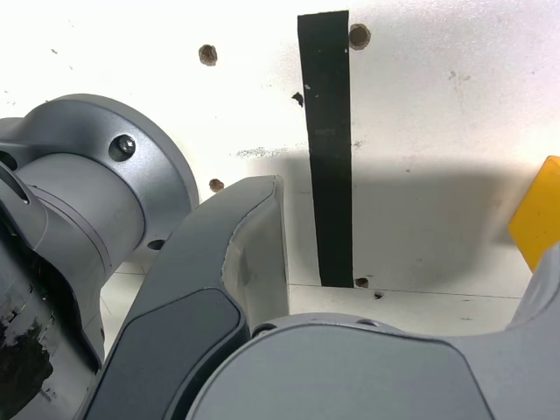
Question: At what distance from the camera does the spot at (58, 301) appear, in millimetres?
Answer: 132 millimetres

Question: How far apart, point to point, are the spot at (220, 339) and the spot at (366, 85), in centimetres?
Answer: 12.2 centimetres

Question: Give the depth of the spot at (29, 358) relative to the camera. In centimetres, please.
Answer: 11.7 centimetres

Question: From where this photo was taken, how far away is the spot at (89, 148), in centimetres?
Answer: 16.7 centimetres

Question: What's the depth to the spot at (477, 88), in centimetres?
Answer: 13.7 centimetres

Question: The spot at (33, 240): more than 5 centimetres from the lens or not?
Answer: yes

